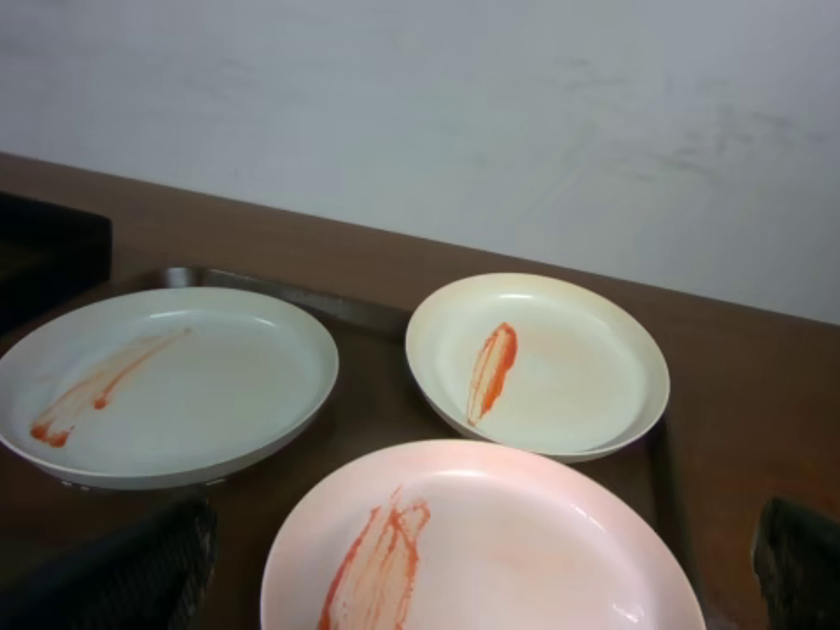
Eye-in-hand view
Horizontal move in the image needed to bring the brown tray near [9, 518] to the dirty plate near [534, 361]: right.
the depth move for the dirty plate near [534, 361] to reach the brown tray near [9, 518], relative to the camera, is closer
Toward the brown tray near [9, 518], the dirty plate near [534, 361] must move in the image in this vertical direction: down.
